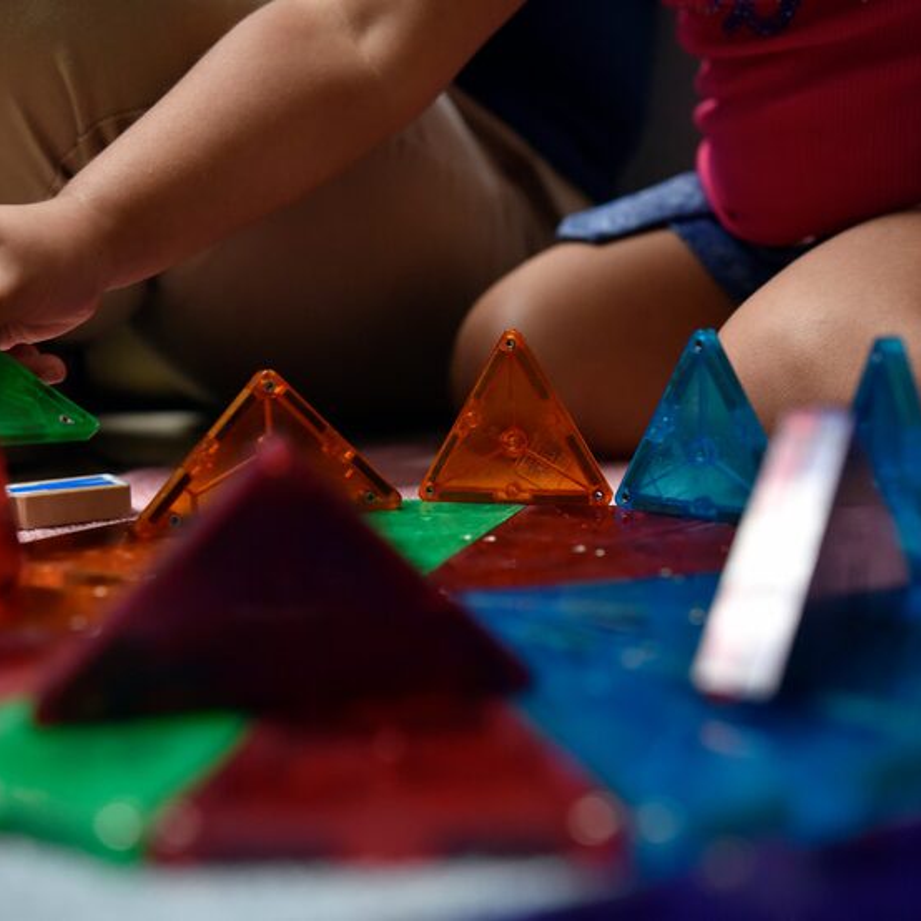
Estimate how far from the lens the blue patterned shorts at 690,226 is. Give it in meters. 0.763 m.
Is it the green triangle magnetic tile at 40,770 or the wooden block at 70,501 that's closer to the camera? The green triangle magnetic tile, I think.
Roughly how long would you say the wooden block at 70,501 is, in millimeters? I make the wooden block at 70,501 about 41 mm.
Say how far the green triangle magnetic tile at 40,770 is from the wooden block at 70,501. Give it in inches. Roughly 9.4 in.
